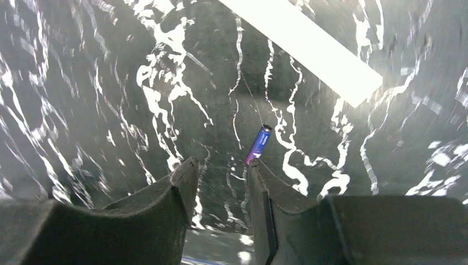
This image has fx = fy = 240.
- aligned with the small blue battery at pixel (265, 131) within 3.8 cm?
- no
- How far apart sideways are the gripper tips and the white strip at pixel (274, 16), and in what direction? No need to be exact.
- 0.04 m to the right
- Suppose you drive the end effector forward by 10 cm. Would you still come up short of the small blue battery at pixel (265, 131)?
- no
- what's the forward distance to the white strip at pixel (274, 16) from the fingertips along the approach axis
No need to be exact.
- 0.11 m
